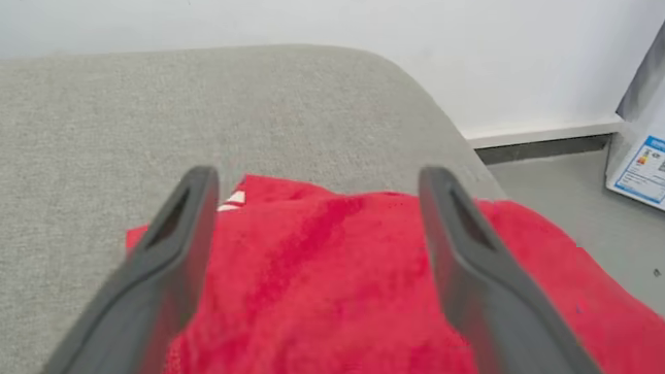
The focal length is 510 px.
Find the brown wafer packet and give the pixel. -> I don't see any brown wafer packet in this image.
Are the camera and the point at (237, 307) separated by more than 0.1 m? Return a boolean. -> True
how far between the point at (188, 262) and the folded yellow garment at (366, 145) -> I can't spot any folded yellow garment.
Where in the image do you see the garment, and how far from the camera (in meters)? -> (322, 342), 0.199 m
